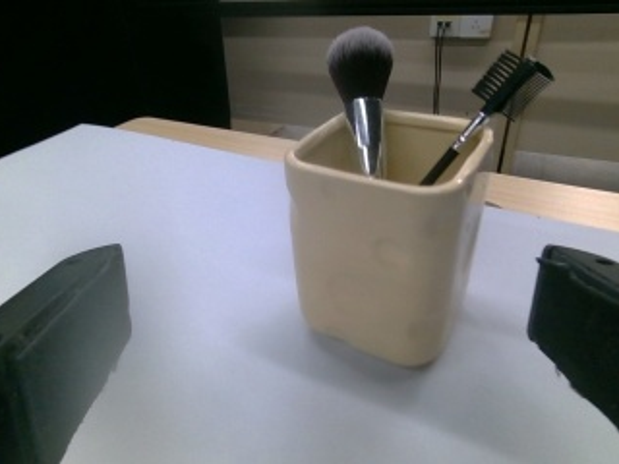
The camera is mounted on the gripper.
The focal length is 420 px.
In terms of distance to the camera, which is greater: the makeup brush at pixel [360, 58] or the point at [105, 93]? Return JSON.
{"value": "point at [105, 93]"}
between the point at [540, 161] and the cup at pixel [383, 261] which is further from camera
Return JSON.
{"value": "point at [540, 161]"}
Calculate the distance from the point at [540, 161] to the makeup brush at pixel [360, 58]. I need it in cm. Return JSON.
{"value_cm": 139.5}
